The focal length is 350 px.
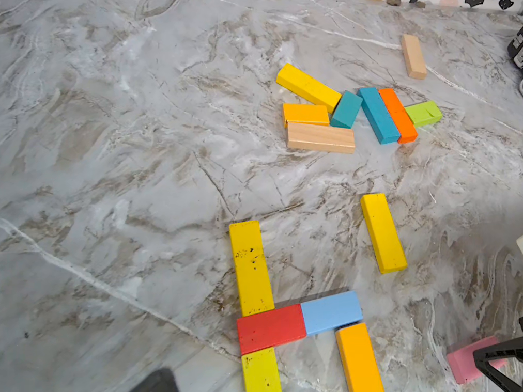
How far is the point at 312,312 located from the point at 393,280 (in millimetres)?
105

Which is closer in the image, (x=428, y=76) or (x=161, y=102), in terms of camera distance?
(x=161, y=102)

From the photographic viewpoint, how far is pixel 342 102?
47.3cm

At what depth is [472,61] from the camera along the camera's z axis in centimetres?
58.5

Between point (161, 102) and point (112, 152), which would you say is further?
point (161, 102)

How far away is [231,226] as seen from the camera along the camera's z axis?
0.38 meters

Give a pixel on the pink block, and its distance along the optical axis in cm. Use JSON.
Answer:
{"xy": [461, 362], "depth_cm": 32.0}

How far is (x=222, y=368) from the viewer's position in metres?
0.33

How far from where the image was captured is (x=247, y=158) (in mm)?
434

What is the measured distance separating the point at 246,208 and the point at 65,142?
196 mm

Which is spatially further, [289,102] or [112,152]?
[289,102]

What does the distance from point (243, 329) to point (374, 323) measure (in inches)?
5.26

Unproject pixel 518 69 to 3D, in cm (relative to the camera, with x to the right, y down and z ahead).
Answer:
(51.0, -23.9, 59.1)

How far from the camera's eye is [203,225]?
39.1 cm

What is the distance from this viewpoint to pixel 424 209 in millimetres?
421

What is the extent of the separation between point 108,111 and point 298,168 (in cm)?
22.2

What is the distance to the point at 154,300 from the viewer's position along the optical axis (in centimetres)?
35.4

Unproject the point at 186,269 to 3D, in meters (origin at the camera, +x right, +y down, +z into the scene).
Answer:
(-0.067, 0.067, 0.368)
